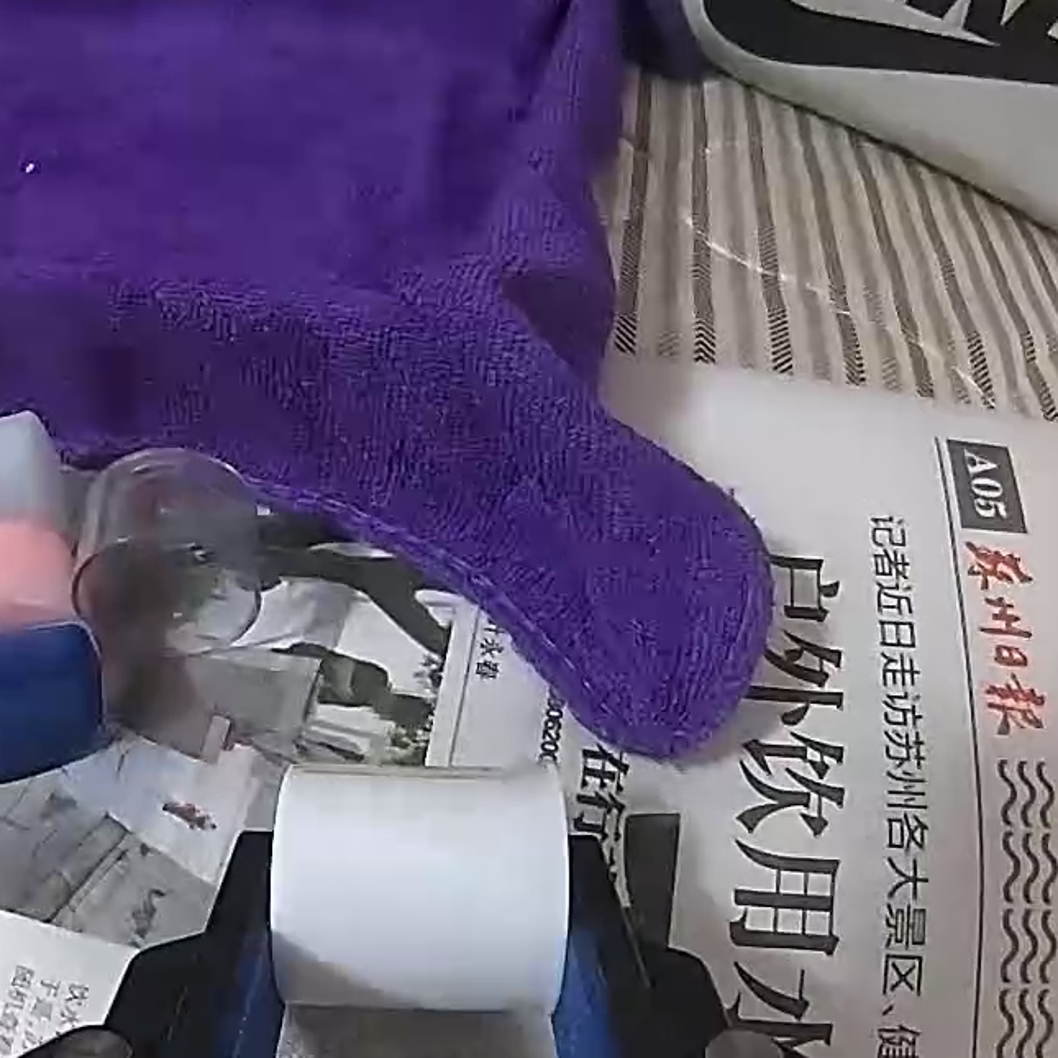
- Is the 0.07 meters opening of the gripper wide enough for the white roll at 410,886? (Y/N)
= Y
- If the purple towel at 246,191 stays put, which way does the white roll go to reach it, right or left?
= left
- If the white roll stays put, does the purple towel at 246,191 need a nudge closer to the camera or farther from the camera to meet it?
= closer
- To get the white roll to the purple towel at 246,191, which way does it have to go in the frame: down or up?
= up
